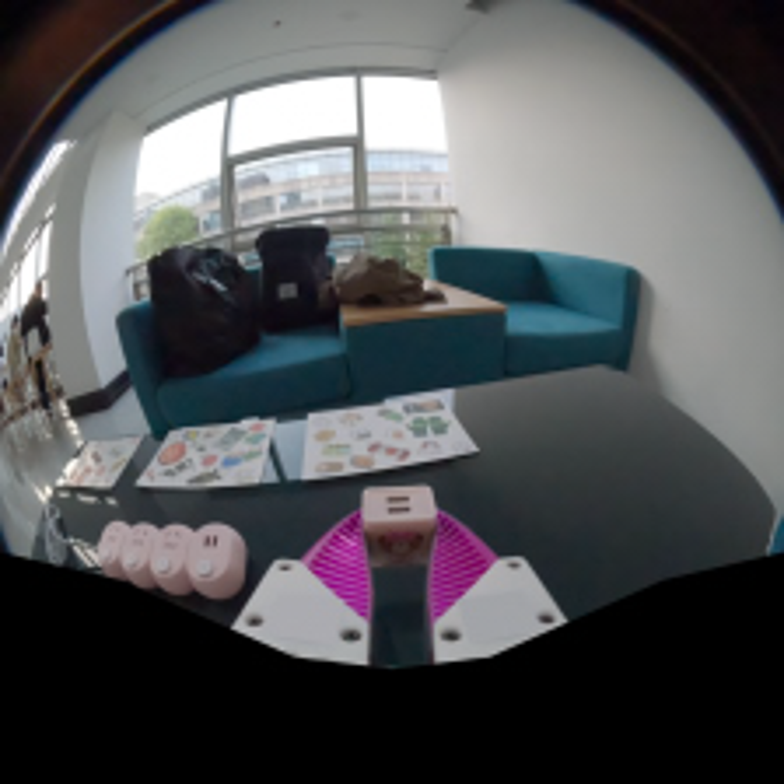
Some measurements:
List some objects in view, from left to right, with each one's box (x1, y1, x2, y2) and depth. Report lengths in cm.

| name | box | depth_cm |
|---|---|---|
| teal sofa | [116, 301, 350, 438] | 77.8 |
| sticker sheet | [136, 420, 276, 490] | 36.8 |
| black bag | [147, 248, 259, 378] | 69.2 |
| black bag | [256, 228, 336, 332] | 108.1 |
| sticker sheet | [301, 396, 480, 480] | 39.6 |
| brown cloth bag | [332, 252, 444, 304] | 84.2 |
| sticker sheet | [385, 388, 455, 413] | 46.1 |
| teal sofa | [427, 245, 640, 378] | 116.1 |

